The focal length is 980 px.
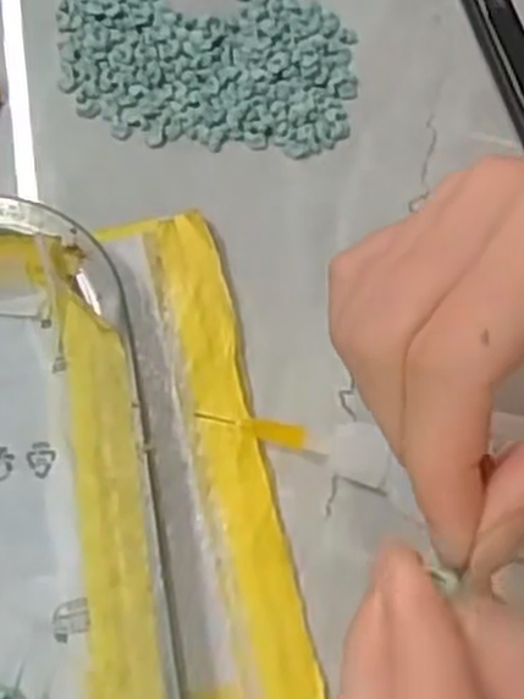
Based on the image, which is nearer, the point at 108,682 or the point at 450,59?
the point at 108,682

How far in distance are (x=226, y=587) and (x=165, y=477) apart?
0.034m

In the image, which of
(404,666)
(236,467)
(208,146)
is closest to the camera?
(404,666)

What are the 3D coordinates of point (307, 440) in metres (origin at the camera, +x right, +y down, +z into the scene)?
(0.012, 0.025, 0.280)

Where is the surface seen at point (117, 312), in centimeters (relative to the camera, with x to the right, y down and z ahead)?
(-4.0, -1.0, 27.6)

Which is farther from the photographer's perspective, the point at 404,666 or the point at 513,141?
the point at 513,141

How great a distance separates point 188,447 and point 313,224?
0.084m

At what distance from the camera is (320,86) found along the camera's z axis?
330 mm

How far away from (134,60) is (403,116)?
9.4 centimetres

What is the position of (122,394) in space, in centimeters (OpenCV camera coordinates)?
(-3.8, 1.2, 26.7)

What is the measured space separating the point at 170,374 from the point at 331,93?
0.375 feet

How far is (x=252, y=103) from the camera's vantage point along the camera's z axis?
325mm

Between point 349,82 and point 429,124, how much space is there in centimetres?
3.0

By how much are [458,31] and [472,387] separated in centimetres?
19.8

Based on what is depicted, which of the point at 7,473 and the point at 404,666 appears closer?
the point at 404,666

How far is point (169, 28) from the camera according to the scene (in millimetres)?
331

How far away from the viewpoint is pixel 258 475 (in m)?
0.286

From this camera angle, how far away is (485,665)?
195 millimetres

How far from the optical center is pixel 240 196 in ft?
1.049

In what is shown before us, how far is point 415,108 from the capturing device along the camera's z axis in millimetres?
334

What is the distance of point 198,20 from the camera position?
33.3cm

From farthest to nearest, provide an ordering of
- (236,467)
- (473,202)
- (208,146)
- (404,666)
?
1. (208,146)
2. (236,467)
3. (473,202)
4. (404,666)

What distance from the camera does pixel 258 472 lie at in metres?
0.287
